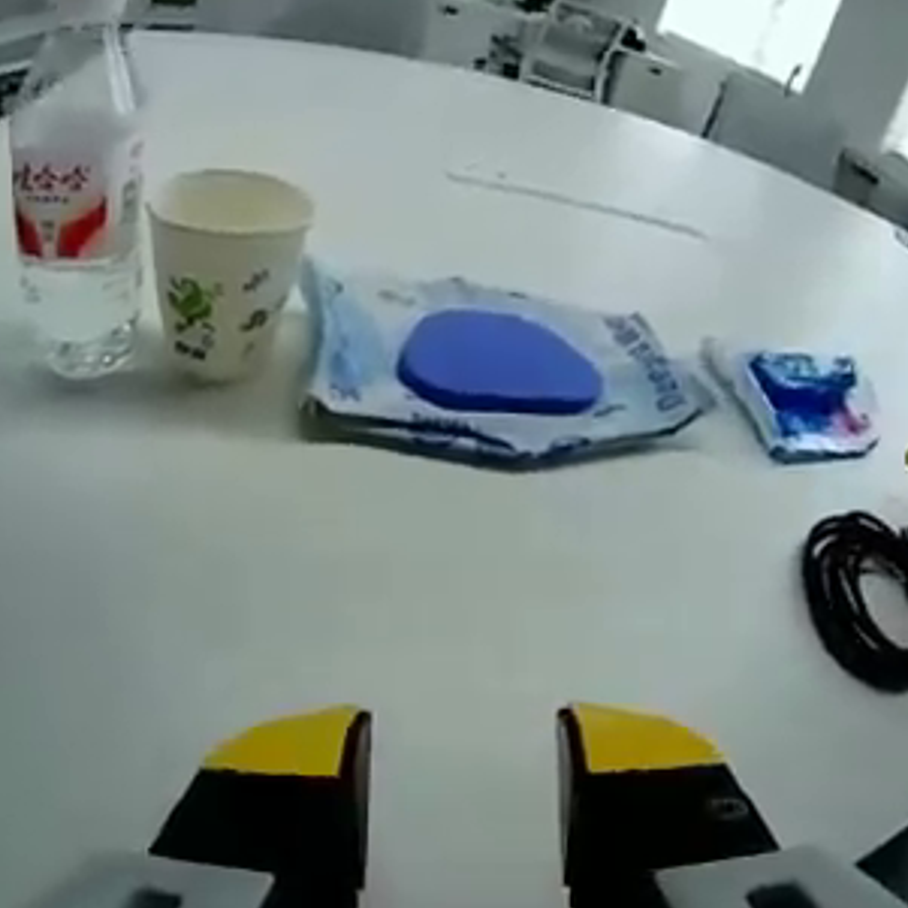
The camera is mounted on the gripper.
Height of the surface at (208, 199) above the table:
7.4 centimetres.
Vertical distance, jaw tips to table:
7.6 centimetres.
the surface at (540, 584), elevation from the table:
0.0 centimetres.
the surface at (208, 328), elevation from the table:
3.5 centimetres.
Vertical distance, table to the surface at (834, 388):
2.3 centimetres.
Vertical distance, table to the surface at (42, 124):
12.1 centimetres.
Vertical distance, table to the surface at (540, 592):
0.0 centimetres.
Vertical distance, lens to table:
19.3 centimetres.
